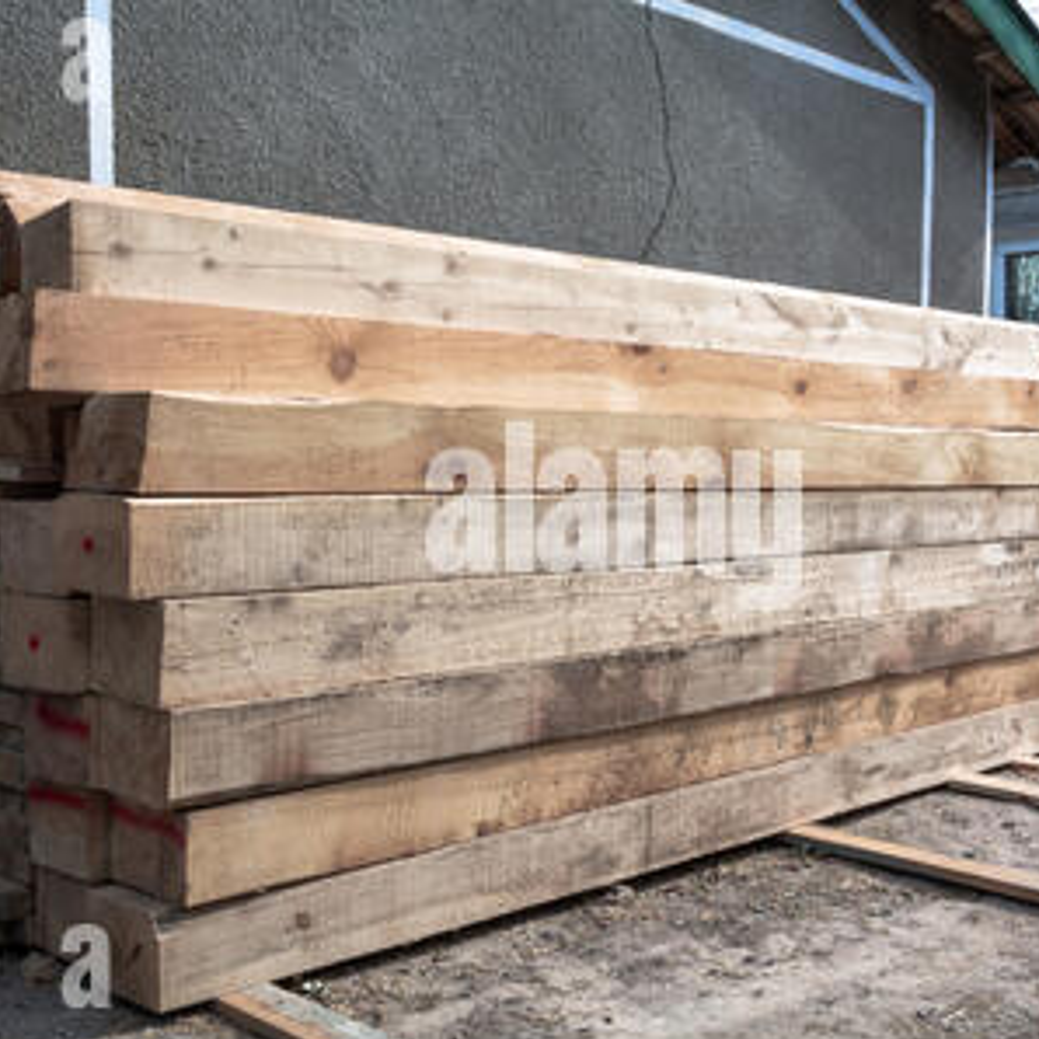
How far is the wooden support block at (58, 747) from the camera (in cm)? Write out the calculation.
Endpoints: (59, 695), (59, 785)
Real size ~ 19.7 cm
Apparent size = 785 - 695 = 90 px
Focal length ~ 1340 px
Distance from the camera = focal length * real size / apparent size = 1340 * 19.7 / 90 = 293.3 cm
